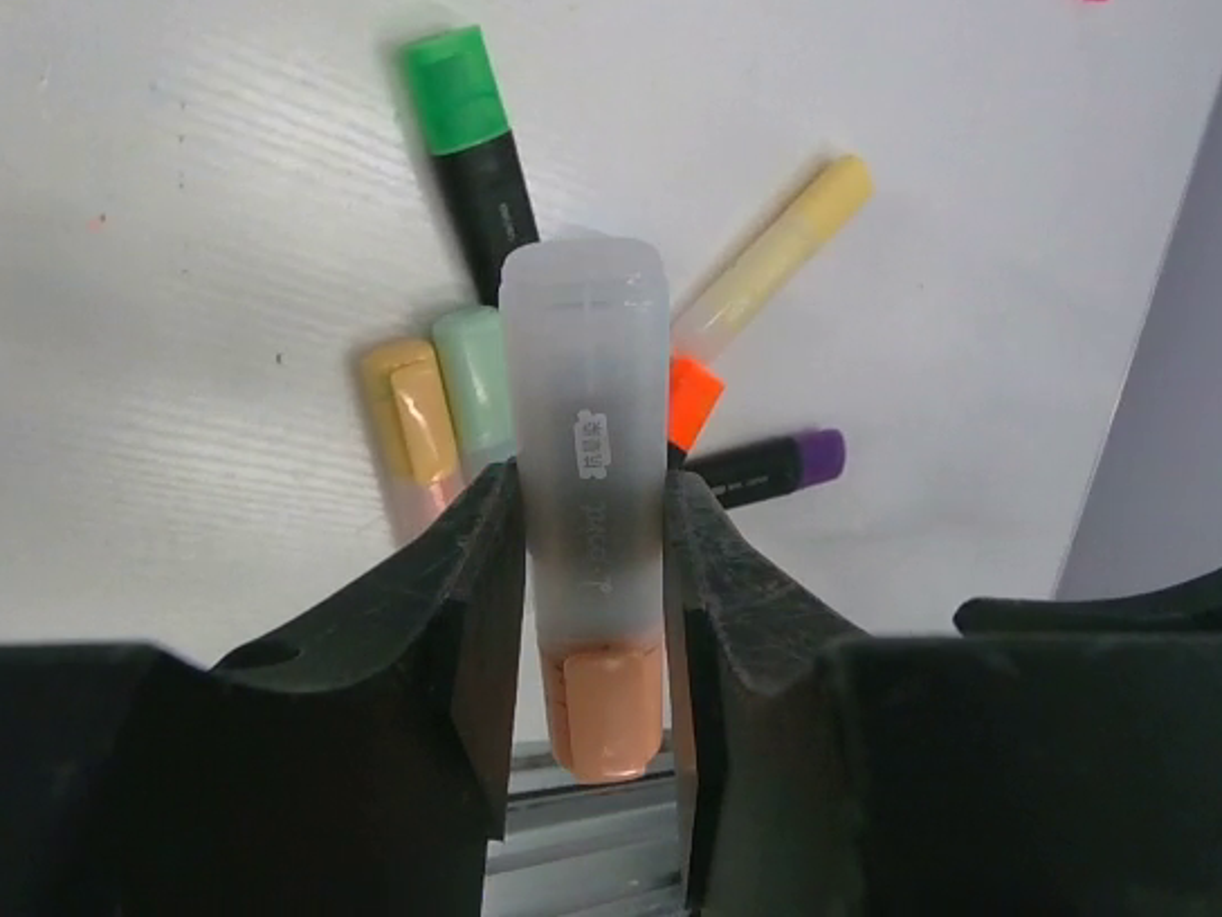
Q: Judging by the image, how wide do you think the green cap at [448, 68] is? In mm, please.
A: 23 millimetres wide.
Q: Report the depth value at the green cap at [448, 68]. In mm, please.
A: It's about 254 millimetres away.
